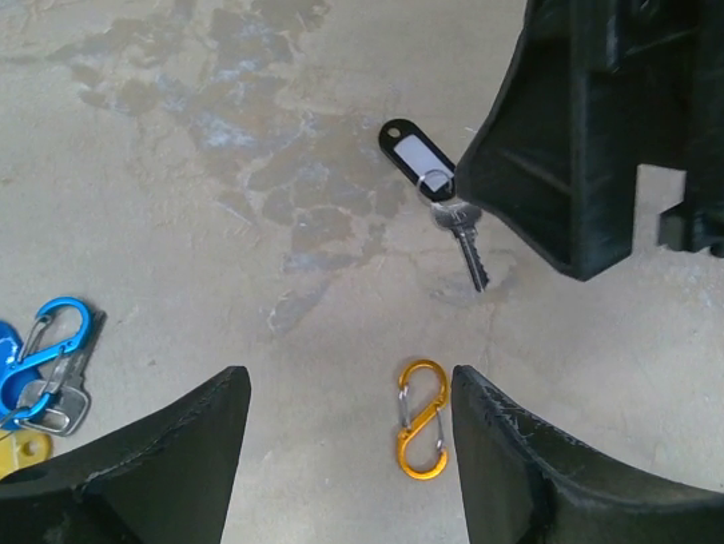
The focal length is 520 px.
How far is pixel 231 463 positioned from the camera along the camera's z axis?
128mm

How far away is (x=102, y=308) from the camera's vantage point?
225mm

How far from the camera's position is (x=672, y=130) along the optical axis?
0.417ft

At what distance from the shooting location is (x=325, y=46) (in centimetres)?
26.4

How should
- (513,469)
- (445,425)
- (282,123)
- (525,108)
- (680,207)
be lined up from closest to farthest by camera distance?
(513,469)
(680,207)
(525,108)
(445,425)
(282,123)

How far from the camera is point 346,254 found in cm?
24.2

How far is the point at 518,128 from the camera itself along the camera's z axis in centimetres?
15.5

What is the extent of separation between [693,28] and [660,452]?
19.9 centimetres

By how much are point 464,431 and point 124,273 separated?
171 millimetres

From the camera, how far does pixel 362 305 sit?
0.781 ft

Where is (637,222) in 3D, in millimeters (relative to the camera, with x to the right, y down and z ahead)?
(142, -25, 262)

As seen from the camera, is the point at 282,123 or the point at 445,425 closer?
the point at 445,425

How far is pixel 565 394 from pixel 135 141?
0.232 metres

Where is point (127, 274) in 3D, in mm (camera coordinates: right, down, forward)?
(-103, 1, 230)

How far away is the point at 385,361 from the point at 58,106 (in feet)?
0.623

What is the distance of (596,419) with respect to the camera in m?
0.238

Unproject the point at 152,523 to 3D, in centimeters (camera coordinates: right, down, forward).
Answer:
(-3.3, 4.0, 8.1)

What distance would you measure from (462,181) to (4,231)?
19.6cm

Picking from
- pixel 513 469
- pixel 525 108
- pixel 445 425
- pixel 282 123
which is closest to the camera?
pixel 513 469

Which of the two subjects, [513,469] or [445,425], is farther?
[445,425]

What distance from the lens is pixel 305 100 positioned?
25.7 centimetres

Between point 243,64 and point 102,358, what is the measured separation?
152mm
